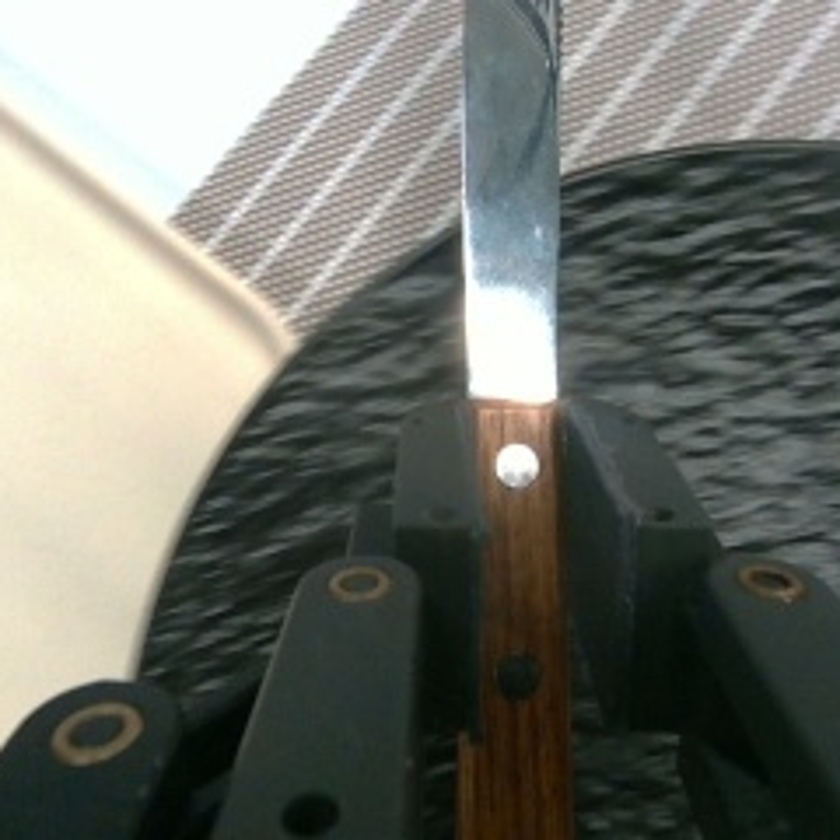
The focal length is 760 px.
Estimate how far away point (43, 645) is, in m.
0.152
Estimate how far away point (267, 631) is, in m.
0.129
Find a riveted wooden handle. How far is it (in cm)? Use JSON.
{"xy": [516, 761], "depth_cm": 9.1}
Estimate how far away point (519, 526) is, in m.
0.095
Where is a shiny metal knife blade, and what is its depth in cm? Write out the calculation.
Location: (526, 138)
Edges: (463, 201), (558, 201)
Span in pixels = 558 - 463 = 95 px
Actual span ≈ 1.3 cm
Distance from the camera = focal length * actual span / span in pixels = 760 * 1.3 / 95 = 10.4 cm
